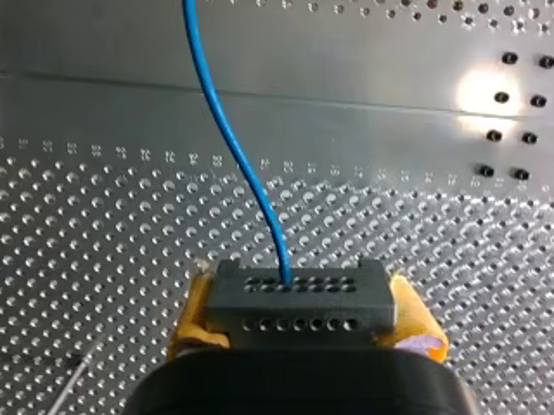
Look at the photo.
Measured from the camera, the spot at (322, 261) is 0.465 metres away.
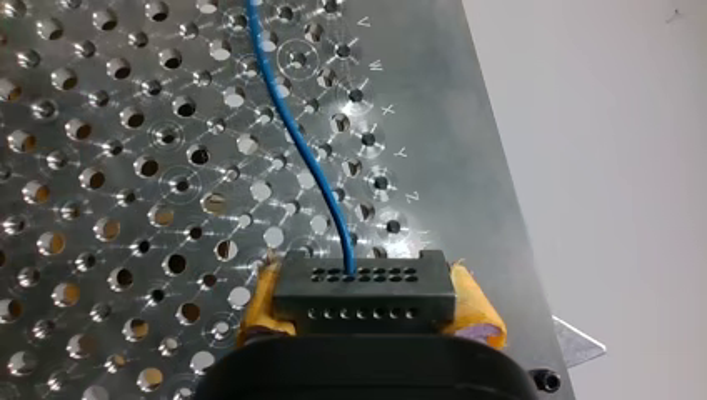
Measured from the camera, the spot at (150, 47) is 0.201 metres away.
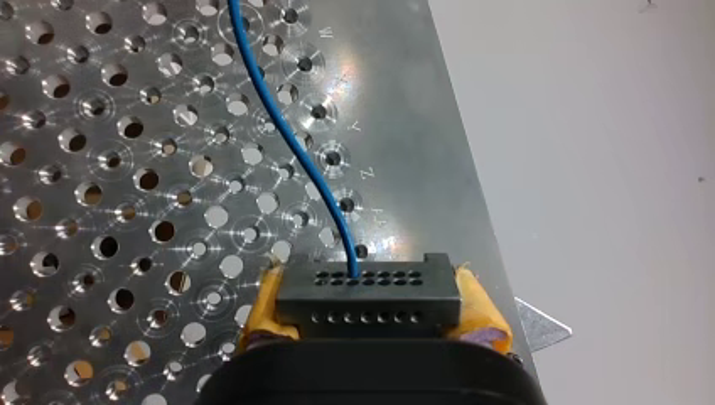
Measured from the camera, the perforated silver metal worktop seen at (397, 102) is 0.216 metres away.
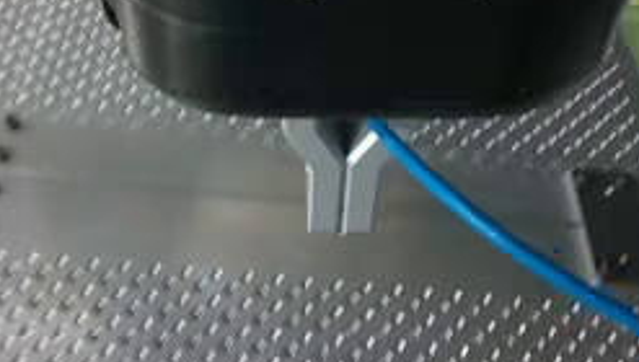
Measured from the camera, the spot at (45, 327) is 0.474 metres away.
